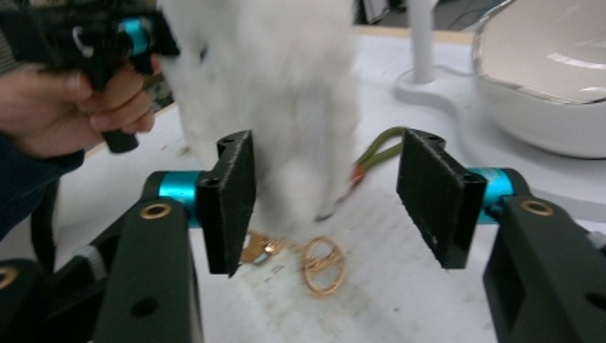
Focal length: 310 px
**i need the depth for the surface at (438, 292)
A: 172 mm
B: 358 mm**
A

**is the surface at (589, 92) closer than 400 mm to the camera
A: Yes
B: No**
A

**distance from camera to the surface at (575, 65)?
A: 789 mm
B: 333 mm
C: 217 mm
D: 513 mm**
C

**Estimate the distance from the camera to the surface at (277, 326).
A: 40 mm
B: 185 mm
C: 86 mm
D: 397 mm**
B

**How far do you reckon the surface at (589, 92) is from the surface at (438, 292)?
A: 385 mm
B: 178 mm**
B

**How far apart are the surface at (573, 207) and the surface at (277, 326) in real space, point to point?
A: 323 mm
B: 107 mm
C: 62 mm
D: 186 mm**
D

